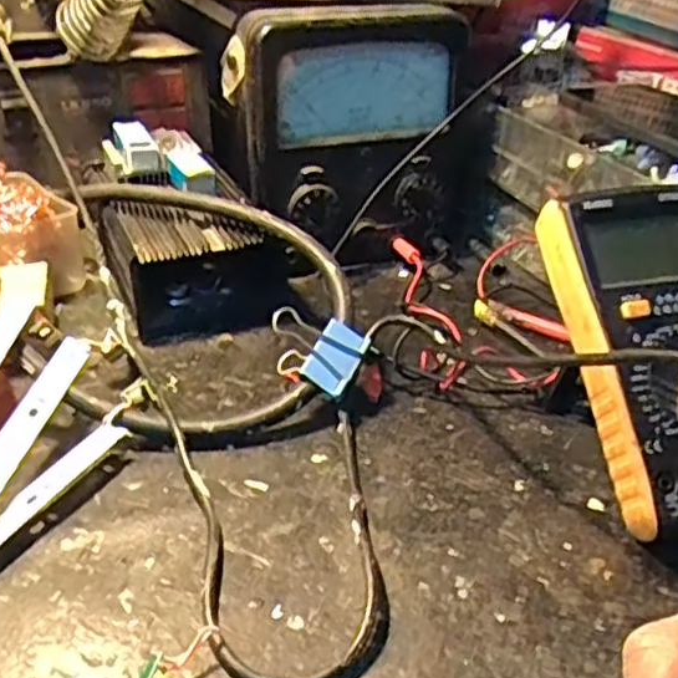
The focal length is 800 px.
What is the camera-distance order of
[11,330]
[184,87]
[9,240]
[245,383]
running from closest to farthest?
1. [11,330]
2. [245,383]
3. [9,240]
4. [184,87]

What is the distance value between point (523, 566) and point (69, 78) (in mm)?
509

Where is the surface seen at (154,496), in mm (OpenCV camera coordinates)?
(-90, 77, 385)

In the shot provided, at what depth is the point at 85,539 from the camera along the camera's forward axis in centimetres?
35.6

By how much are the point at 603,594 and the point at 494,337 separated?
0.22 m

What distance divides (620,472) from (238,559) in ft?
0.58

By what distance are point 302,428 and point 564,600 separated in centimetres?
16.8

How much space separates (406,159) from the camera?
59.5 centimetres

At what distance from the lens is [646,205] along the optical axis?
399mm

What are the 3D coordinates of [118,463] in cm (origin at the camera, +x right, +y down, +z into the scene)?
(-11.5, 6.5, 41.1)

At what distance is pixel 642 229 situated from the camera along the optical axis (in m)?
0.40

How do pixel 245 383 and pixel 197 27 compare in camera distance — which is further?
pixel 197 27

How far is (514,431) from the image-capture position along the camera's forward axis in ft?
1.45

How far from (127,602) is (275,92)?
0.36 metres

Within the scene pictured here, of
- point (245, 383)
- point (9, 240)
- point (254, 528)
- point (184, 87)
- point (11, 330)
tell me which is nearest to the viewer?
point (254, 528)

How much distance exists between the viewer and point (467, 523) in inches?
14.67

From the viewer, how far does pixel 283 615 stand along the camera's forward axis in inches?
12.67

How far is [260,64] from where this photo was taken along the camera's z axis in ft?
1.78

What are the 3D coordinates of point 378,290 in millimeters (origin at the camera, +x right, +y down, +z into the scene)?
(29, -36, 595)

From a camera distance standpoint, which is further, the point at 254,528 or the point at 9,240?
the point at 9,240

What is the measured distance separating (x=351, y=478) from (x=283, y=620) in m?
0.10

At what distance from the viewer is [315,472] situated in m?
0.40

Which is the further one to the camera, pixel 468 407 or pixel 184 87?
pixel 184 87
